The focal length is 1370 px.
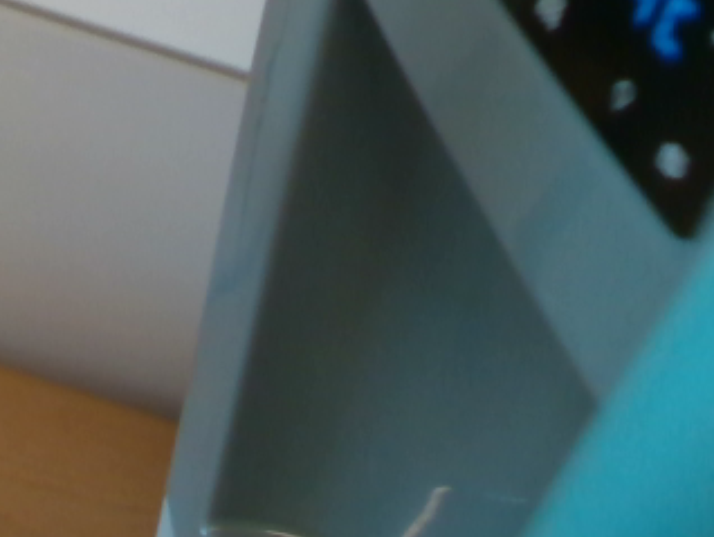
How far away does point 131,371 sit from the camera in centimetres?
61.1

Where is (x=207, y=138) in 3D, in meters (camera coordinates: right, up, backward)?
(-0.056, 0.049, -0.512)

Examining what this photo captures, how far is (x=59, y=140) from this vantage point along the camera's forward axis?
526mm

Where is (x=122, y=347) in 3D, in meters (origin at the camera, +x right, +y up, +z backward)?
(-0.103, -0.035, -0.602)

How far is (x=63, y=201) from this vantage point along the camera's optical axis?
0.548m

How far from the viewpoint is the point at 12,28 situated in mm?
493

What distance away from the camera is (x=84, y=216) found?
552mm

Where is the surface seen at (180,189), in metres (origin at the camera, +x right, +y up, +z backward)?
(-0.069, 0.031, -0.533)

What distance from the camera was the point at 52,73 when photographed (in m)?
0.504

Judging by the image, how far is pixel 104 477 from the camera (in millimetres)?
588

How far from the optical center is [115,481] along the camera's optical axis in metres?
0.588

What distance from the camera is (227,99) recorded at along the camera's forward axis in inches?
19.60
